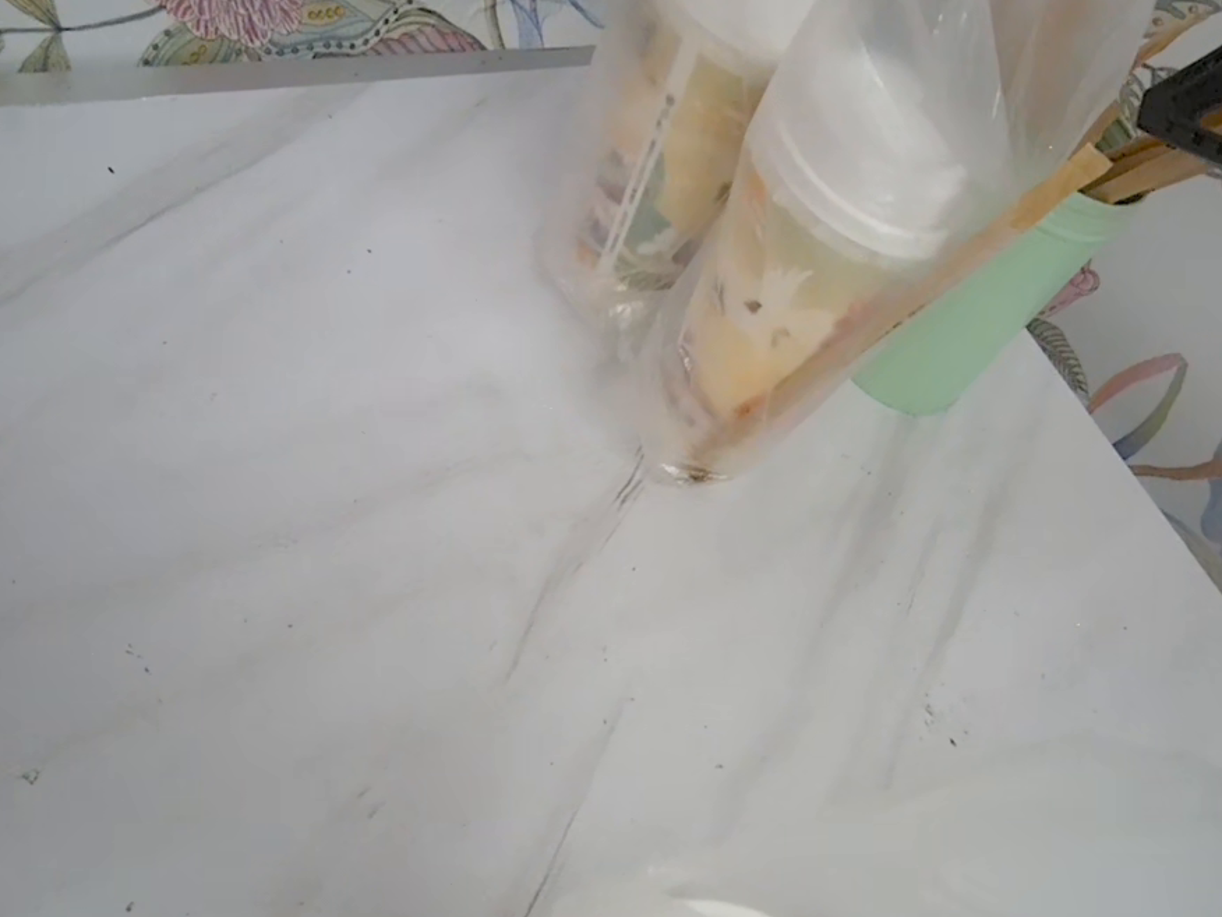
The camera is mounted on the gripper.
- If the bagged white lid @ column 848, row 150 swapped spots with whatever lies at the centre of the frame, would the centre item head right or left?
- Right
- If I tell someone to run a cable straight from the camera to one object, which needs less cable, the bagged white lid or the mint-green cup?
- The bagged white lid
